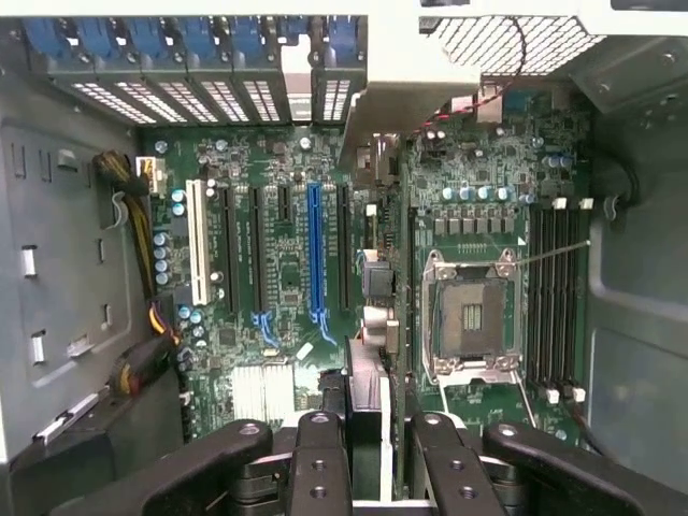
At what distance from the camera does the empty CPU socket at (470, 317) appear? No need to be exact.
318 millimeters
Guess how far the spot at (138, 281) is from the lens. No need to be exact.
288 millimeters
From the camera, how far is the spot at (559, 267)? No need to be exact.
316 millimeters
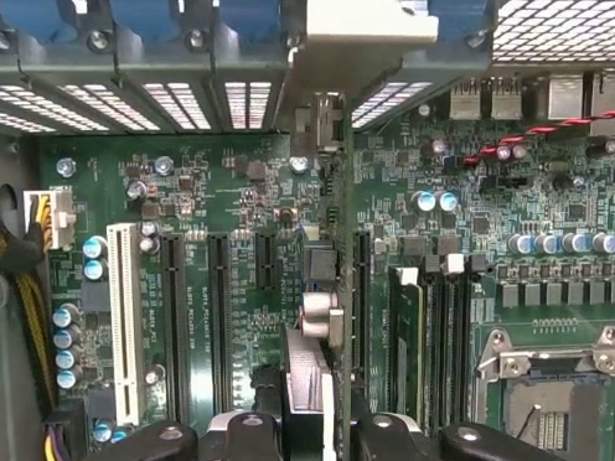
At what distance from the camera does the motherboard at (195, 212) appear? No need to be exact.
211 millimeters
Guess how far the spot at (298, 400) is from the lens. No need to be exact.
116 millimeters
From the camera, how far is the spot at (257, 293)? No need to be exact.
217 millimeters
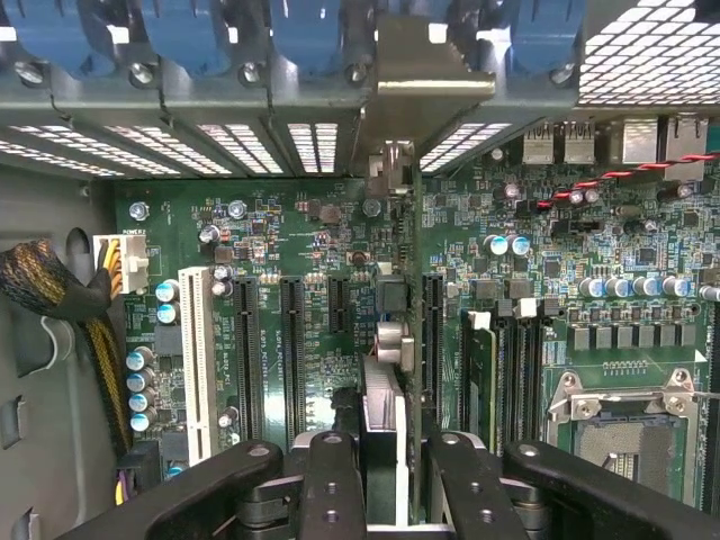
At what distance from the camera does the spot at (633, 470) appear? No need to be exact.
213 millimeters
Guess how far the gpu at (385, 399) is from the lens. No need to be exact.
124 millimeters
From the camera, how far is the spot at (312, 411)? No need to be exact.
201 millimeters
